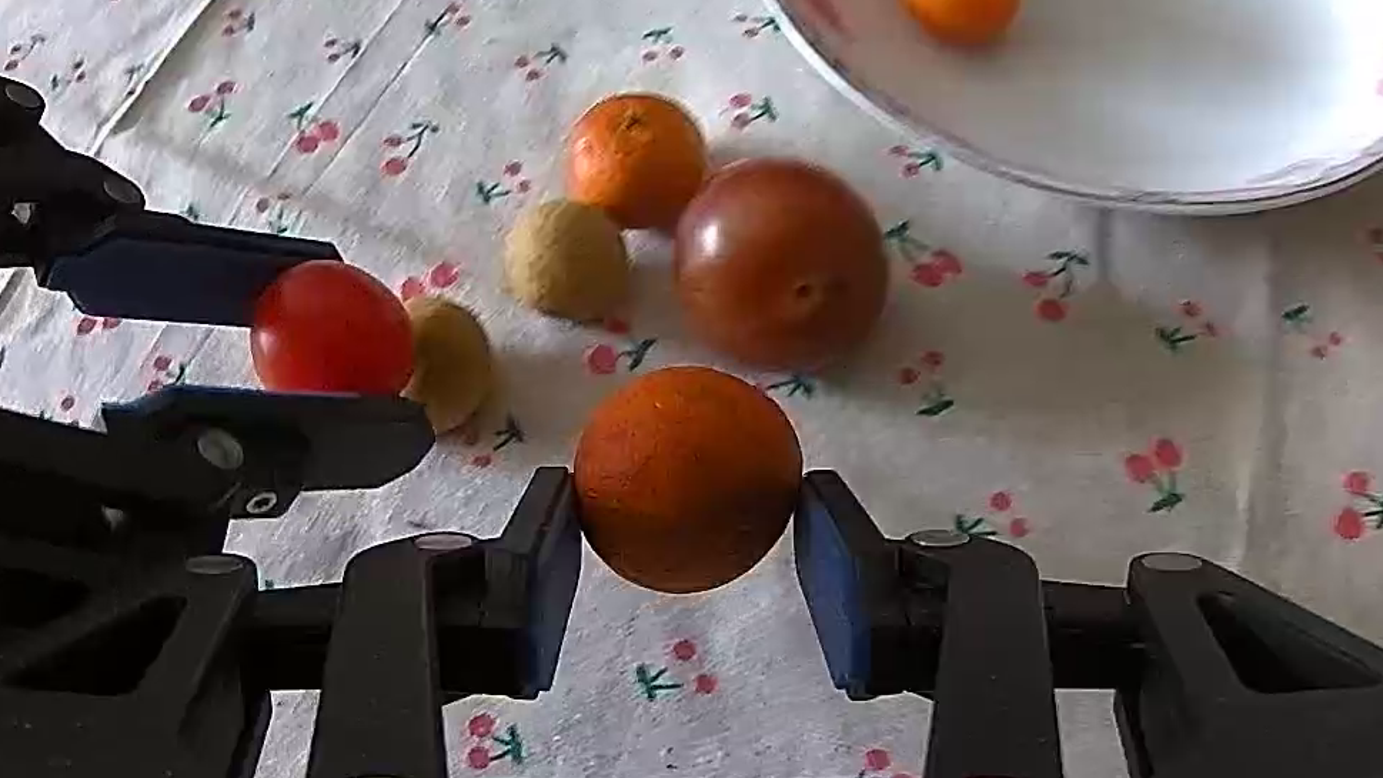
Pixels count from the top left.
Tell me if the orange is wider than 4.4 cm.
No.
If I'm looking through this camera, how far away is the orange?
About 13.3 cm.
